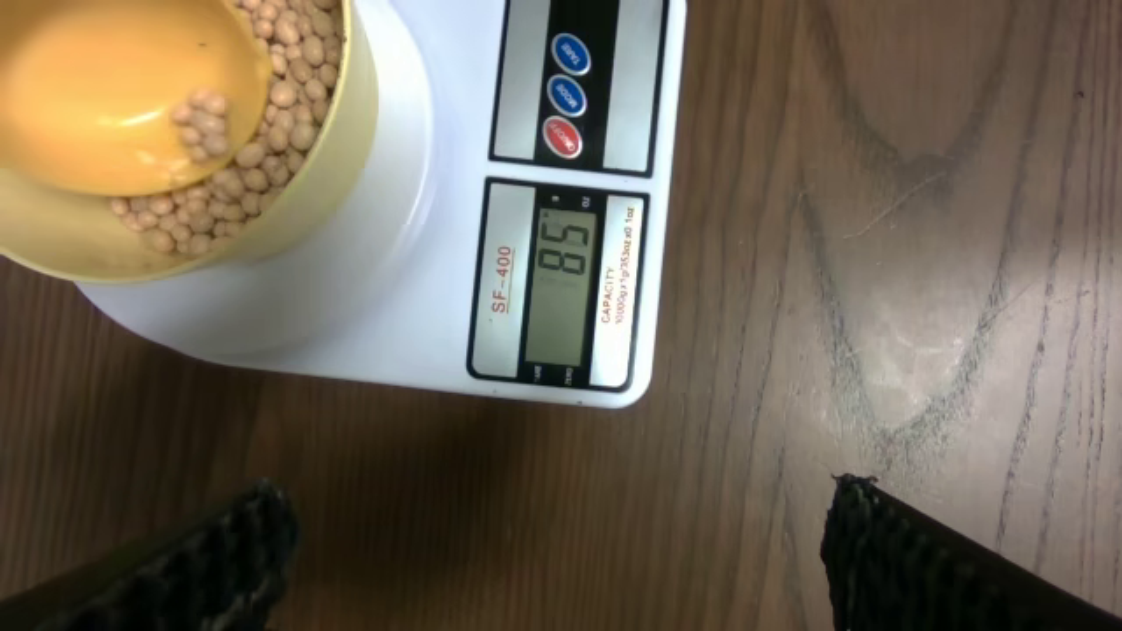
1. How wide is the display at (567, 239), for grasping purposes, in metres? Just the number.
0.020
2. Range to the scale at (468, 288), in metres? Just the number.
0.195
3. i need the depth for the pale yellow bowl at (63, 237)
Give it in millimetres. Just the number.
161
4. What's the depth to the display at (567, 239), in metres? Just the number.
0.196
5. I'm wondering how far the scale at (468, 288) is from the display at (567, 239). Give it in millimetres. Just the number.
38
